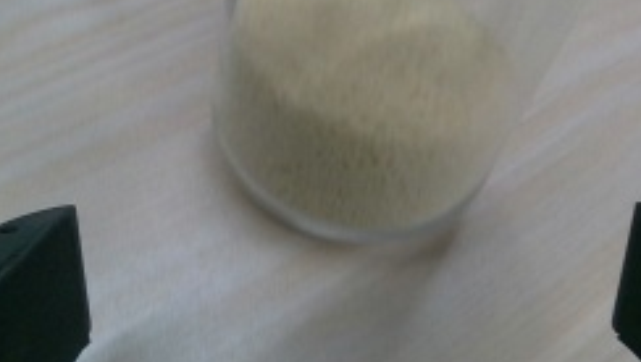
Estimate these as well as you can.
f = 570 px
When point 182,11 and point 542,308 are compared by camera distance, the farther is point 182,11.
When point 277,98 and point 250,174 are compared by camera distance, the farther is point 250,174.
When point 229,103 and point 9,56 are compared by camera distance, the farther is point 9,56.
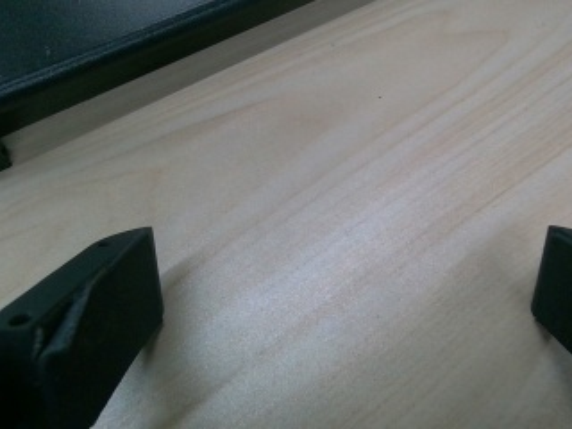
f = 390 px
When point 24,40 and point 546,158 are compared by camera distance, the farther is point 24,40.
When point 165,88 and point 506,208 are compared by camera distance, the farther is point 165,88.
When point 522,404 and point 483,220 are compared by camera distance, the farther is point 483,220.
